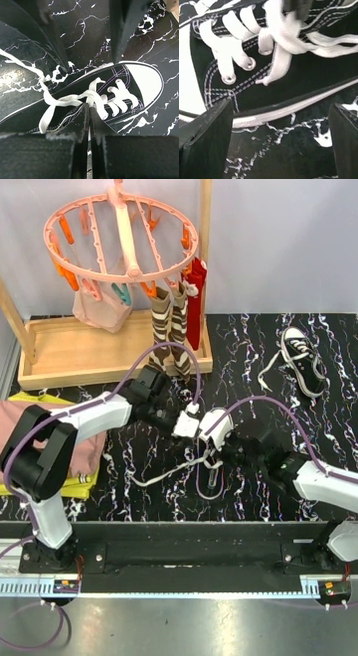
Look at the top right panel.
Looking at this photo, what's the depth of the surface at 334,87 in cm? about 18.4 centimetres
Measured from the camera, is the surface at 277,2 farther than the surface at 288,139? nope
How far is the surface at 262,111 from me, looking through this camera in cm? about 19.9 centimetres
